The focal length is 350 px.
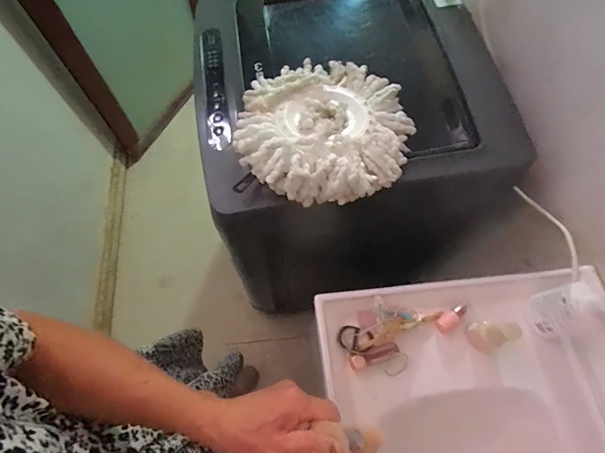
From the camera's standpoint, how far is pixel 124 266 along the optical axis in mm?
1517

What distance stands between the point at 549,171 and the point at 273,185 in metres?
0.514

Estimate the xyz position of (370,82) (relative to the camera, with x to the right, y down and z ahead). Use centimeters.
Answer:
(11.4, -24.3, 59.1)

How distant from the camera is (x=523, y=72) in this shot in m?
0.663

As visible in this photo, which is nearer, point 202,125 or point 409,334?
point 409,334

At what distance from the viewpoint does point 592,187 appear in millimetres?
604

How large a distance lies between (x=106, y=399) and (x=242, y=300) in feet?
3.497

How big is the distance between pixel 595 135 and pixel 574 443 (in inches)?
19.59

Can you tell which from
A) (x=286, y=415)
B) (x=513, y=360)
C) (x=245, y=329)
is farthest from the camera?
(x=245, y=329)

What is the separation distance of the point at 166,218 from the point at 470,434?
1365 millimetres

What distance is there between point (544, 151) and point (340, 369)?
0.542 m

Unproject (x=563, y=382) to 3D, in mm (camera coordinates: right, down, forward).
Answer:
(408, 245, 547)

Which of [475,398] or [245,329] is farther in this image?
[245,329]

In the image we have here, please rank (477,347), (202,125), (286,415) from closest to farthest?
(286,415) → (477,347) → (202,125)

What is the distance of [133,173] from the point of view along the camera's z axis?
5.001 feet

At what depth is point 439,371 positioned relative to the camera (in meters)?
0.536

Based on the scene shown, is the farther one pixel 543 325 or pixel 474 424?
pixel 474 424

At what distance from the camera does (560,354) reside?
1.787 ft

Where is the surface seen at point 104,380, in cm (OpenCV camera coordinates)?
(-17.8, 13.9, 31.6)

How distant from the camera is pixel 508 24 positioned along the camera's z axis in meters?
0.691

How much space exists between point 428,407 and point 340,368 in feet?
0.688

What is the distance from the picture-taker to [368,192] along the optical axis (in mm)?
508

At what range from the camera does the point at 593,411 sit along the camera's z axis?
0.526 m
